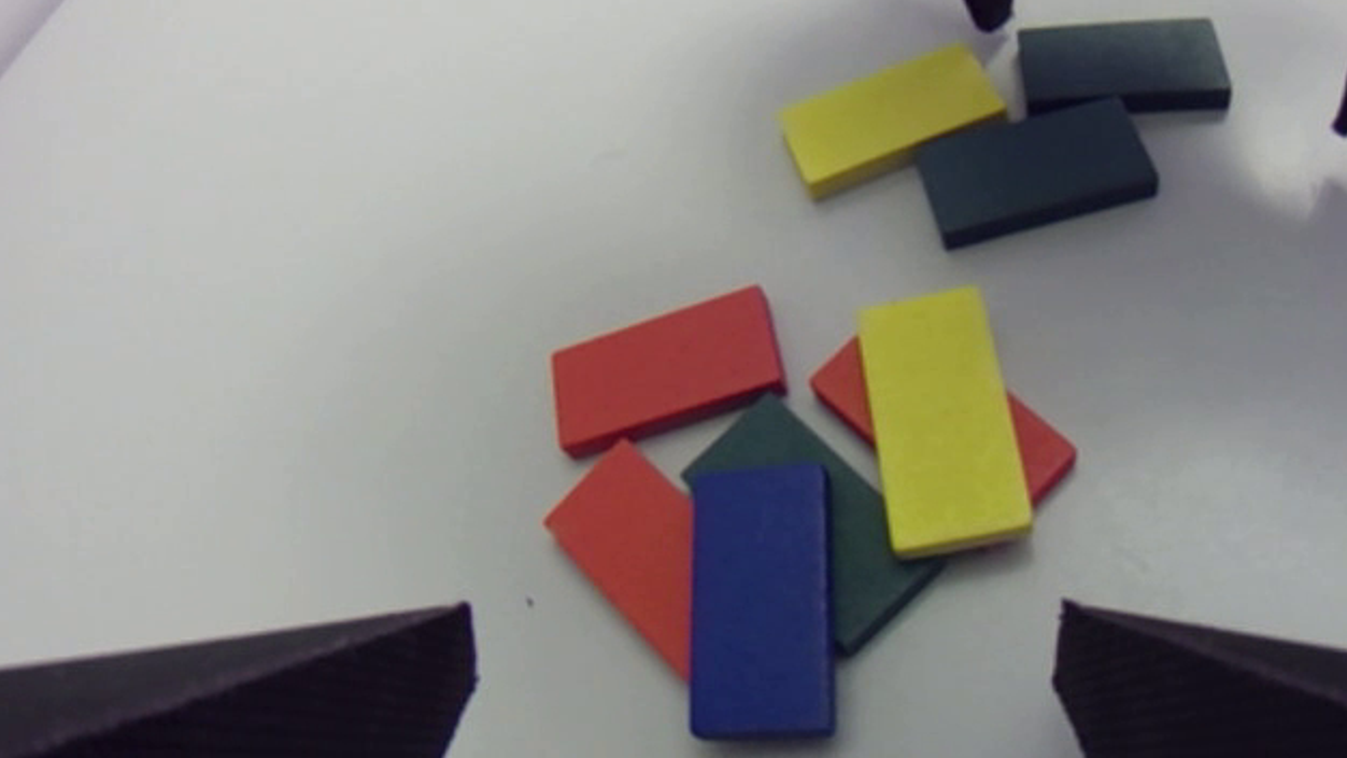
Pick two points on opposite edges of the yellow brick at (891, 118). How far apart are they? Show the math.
True size ~ 4.2 cm
Endpoints: (793, 156), (988, 81)
Size in pixels = sqrt((988 - 793)**2 + (156 - 81)**2) = 209 px
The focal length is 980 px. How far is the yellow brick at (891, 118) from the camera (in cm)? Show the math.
Distance from the camera = focal length * true size / size in pixels = 980 * 4.2 / 209 = 19.7 cm
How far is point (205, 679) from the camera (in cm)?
6.3
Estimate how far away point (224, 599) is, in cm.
18.4
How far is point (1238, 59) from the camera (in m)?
0.177
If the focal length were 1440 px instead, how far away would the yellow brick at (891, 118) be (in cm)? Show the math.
Distance from the camera = focal length * true size / size in pixels = 1440 * 4.2 / 209 = 28.9 cm
